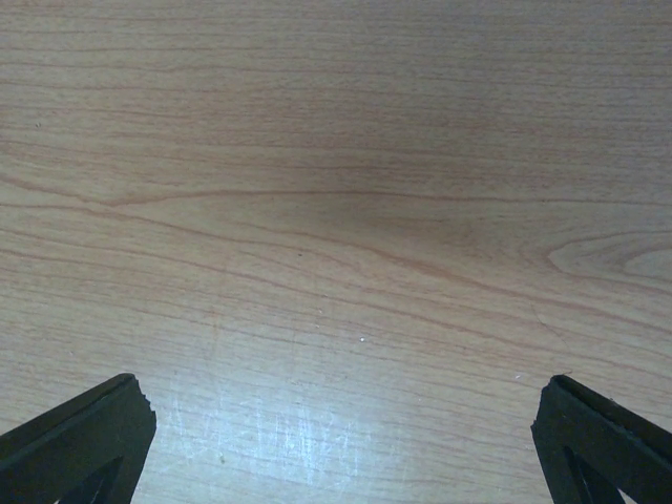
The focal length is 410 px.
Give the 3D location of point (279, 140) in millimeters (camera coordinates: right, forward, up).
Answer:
(-21, 153, 41)

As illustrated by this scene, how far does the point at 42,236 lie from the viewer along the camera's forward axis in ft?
0.543

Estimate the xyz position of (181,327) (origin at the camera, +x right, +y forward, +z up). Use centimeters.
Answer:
(-6.2, 16.3, -3.0)

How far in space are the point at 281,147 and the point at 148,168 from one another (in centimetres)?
5.3

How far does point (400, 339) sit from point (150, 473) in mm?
118

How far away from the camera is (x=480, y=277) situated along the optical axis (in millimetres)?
149

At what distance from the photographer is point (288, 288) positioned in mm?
157

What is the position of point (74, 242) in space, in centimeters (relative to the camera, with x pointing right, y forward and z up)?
(-10.6, 16.4, 0.4)

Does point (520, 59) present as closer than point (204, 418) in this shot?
Yes

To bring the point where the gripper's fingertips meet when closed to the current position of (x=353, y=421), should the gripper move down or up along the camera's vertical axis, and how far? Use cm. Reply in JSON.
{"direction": "down", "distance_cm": 3.2}

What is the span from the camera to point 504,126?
144 millimetres

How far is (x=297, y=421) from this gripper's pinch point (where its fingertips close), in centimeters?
7.6

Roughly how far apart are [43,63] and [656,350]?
254mm

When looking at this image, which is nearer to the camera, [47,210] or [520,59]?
[520,59]

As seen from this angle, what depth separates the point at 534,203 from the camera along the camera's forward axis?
145mm

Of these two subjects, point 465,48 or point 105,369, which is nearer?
point 465,48

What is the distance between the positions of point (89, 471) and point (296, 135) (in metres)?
0.118

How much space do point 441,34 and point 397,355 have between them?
11.7 centimetres

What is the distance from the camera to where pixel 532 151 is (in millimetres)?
144

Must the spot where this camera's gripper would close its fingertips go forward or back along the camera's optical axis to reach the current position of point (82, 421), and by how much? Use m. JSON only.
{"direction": "back", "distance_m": 0.026}

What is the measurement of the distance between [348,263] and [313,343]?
0.034 m

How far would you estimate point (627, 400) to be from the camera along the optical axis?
148mm

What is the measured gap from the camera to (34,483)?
60 mm

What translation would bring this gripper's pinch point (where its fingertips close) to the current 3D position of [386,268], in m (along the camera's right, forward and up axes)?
(0.018, 0.057, 0.028)

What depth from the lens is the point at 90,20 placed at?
156 millimetres
